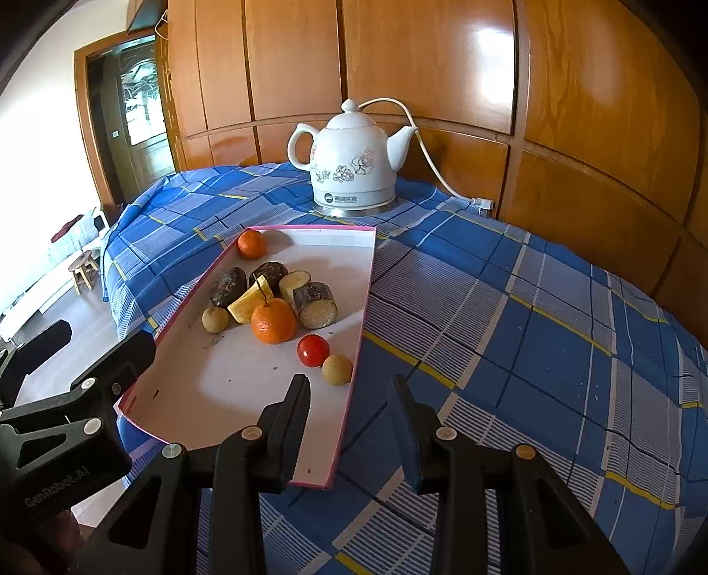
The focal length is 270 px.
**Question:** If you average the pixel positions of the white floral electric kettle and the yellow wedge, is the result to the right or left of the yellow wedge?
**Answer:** Right.

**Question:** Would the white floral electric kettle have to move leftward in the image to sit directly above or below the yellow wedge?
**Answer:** Yes.

